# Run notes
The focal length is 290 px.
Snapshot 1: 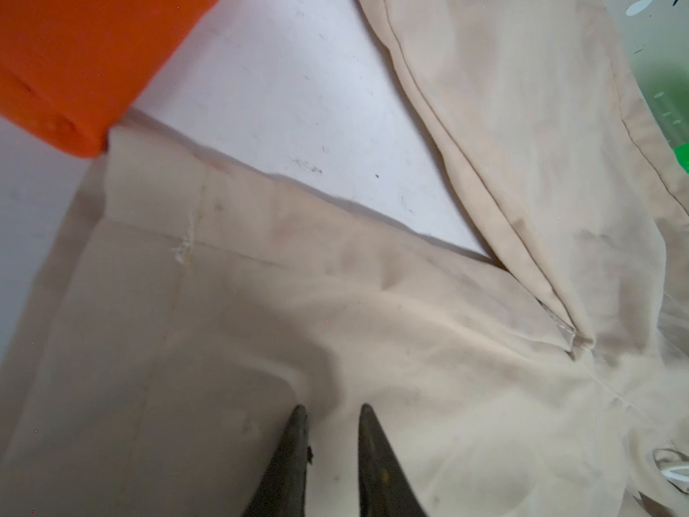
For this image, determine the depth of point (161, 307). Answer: Point (161, 307) sits about 77mm away.
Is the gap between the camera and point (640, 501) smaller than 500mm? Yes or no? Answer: yes
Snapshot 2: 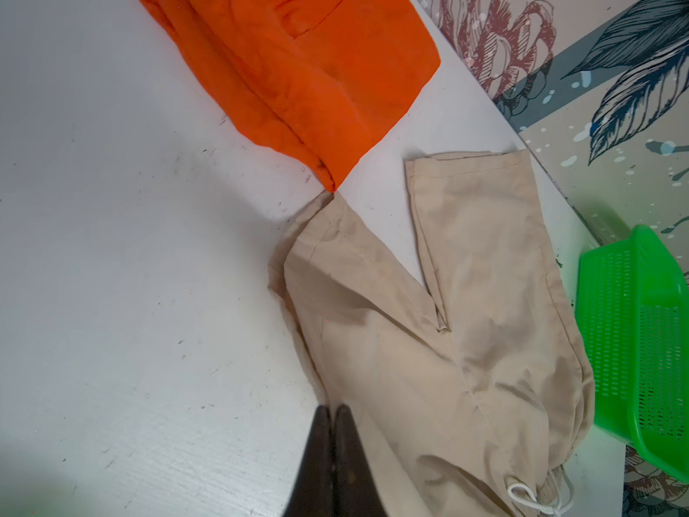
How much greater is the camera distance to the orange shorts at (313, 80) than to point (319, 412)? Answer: About 186mm.
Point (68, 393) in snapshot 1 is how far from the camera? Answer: Around 66mm.
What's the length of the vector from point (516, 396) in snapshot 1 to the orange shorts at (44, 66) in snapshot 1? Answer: Approximately 197mm.
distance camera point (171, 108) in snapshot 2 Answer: I'd estimate 253mm.
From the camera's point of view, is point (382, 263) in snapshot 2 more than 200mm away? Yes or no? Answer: yes
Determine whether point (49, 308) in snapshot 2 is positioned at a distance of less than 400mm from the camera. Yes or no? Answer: yes
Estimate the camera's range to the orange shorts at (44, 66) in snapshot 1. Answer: Depth: 49mm.
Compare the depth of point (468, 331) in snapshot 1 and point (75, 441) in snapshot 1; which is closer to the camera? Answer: Should be point (75, 441) in snapshot 1.
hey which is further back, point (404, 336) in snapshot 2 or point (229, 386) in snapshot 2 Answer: The more distant is point (404, 336) in snapshot 2.
